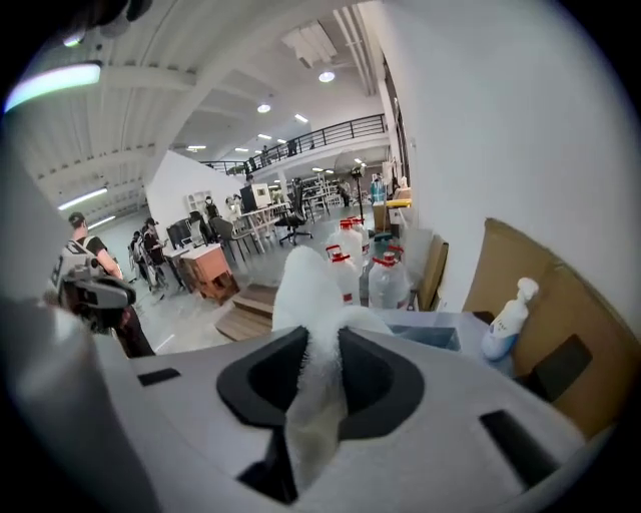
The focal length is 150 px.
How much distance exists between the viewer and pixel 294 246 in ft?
8.930

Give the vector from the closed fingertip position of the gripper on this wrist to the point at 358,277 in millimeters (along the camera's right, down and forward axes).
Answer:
(268, 131, 928)

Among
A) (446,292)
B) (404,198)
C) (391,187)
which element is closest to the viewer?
(446,292)

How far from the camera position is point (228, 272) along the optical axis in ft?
6.666

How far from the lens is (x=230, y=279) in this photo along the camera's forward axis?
2.057 metres

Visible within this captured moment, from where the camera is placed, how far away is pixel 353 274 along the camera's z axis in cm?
100.1

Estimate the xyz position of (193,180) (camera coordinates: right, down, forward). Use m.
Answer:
(-4.557, -2.513, 4.131)

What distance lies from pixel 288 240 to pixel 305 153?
5133mm

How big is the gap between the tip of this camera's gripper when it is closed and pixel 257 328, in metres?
1.485

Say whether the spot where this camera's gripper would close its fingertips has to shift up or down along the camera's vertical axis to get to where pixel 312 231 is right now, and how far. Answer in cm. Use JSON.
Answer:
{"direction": "up", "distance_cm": 50.4}

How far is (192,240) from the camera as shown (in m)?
3.119

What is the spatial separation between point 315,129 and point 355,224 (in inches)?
259.12

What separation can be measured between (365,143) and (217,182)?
615.0cm

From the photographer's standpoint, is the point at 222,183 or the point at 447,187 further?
the point at 222,183

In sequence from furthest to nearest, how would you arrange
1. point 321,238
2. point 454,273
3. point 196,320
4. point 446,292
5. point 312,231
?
point 312,231
point 321,238
point 196,320
point 446,292
point 454,273

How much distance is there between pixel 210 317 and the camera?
5.387ft

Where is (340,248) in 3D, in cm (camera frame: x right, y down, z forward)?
(13.8, -1.5, 108.7)

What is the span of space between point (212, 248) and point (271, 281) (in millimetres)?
966

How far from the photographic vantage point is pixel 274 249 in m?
2.778

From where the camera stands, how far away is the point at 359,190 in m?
2.375

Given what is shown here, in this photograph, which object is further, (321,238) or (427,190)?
(321,238)

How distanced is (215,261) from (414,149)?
279.2 cm

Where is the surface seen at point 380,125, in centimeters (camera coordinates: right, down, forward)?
(229.0, -486.8, 461.2)

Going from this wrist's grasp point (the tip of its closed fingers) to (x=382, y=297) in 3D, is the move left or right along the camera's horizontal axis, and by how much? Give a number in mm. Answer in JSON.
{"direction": "right", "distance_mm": 390}

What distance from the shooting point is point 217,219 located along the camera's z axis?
2.135 metres

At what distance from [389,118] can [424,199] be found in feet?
16.290
